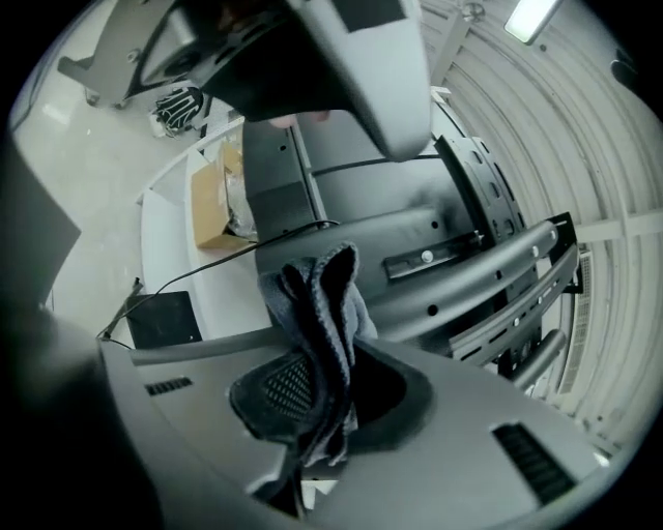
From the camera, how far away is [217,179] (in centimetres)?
45.5

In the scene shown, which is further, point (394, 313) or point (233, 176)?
point (233, 176)

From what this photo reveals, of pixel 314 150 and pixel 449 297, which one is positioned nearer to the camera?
pixel 449 297

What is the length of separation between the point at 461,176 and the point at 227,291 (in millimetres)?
849

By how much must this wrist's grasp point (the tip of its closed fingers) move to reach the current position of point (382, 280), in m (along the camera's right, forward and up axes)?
(0.073, 0.102, 0.029)

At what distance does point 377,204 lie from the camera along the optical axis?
25.5 centimetres

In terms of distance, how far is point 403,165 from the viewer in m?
0.267

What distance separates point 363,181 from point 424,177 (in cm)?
13.0

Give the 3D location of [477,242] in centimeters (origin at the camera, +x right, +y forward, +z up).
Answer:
(21.6, 18.8, 3.0)

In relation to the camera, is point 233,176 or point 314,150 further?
point 233,176

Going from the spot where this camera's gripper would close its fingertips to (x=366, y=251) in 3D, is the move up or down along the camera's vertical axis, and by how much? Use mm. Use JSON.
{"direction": "up", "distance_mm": 69}

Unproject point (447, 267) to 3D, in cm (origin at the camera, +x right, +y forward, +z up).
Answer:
(17.2, 21.0, -0.8)

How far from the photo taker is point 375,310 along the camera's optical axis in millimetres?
119

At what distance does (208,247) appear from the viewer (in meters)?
0.539

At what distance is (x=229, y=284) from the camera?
621 mm

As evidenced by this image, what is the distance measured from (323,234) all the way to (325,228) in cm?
1.3

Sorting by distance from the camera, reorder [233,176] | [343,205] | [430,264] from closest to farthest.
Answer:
[430,264] < [343,205] < [233,176]

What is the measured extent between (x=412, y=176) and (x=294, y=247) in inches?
10.23

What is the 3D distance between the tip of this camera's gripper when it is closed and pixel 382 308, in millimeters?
50

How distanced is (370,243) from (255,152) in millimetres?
269

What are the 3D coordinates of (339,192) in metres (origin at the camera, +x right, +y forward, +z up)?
(0.008, 0.257, 0.122)

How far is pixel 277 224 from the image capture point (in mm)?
238

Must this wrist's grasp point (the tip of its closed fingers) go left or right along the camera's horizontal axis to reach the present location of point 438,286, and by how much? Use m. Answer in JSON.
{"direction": "right", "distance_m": 0.099}

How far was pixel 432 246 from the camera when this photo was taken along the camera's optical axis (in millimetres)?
215

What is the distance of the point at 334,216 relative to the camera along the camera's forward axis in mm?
251

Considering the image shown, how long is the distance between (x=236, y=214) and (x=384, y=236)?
0.483 m

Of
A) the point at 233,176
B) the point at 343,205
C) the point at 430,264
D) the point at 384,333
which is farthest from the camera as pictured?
the point at 233,176
